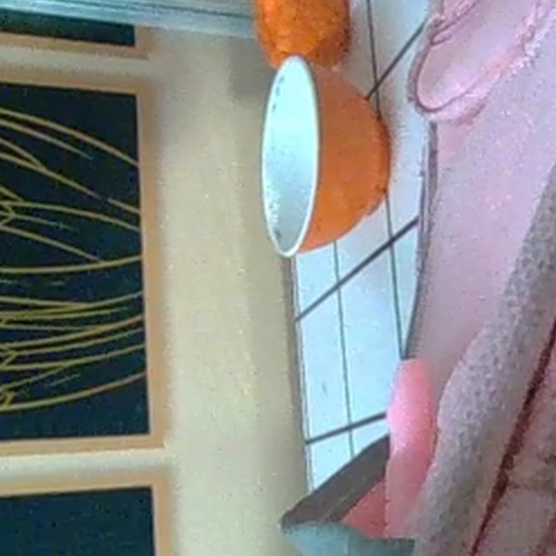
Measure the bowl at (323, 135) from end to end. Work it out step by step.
Actual size ≈ 9.6 cm
Endpoints: (326, 70), (326, 243)
Size in pixels = 243 − 70 = 173 px
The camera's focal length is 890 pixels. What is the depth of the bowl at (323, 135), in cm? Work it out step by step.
Distance = focal length × actual size / size in pixels = 890 × 9.6 / 173 = 49.4 cm
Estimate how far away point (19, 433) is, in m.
0.708
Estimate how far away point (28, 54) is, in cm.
76.1
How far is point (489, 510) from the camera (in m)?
0.073
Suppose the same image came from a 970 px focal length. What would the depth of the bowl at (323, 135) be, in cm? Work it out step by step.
Distance = focal length × actual size / size in pixels = 970 × 9.6 / 173 = 53.8 cm
